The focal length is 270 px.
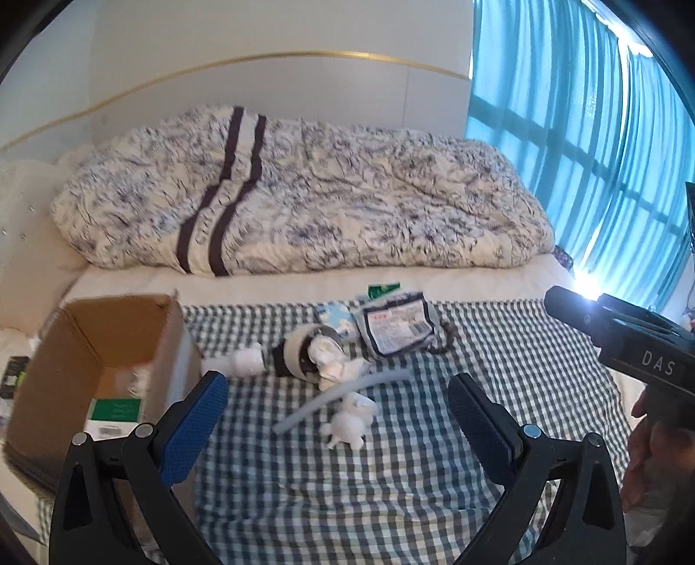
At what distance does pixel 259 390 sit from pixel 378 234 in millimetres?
381

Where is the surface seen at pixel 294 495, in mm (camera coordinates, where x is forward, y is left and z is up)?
(244, 48, -225)

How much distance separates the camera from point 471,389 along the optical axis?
89mm

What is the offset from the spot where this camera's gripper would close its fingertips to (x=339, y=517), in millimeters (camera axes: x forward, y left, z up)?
(85, -3, -199)

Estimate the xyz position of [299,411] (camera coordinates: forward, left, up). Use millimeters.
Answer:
(315, 47, -143)

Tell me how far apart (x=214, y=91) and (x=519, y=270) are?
4.523 ft

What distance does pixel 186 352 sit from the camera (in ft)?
0.929

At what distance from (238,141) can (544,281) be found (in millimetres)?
972

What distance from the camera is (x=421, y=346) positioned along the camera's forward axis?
0.406m

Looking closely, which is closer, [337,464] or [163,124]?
[337,464]

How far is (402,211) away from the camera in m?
0.622

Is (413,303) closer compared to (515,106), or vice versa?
(413,303)

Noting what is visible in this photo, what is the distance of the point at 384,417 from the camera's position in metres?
0.327

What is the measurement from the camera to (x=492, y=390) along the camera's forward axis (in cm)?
33.2

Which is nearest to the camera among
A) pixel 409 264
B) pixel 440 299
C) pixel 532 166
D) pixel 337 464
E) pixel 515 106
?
pixel 337 464

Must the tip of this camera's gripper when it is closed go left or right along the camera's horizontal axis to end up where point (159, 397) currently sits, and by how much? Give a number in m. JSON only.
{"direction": "left", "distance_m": 0.163}

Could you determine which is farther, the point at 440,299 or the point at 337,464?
the point at 440,299

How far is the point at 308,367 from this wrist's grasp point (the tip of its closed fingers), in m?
0.211

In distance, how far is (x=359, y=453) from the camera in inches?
11.24

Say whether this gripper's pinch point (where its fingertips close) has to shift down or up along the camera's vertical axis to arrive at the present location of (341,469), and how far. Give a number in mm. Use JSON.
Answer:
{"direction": "down", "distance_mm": 165}

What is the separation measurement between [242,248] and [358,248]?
9.46 inches

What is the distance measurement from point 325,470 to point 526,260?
0.653m

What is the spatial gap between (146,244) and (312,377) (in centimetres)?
50.6

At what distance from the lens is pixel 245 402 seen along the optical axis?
13.06 inches

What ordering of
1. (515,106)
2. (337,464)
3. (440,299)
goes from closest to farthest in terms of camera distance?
(337,464) → (440,299) → (515,106)

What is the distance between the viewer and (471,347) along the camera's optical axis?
1.333 feet

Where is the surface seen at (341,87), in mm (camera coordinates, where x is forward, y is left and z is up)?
(906, -20, 925)
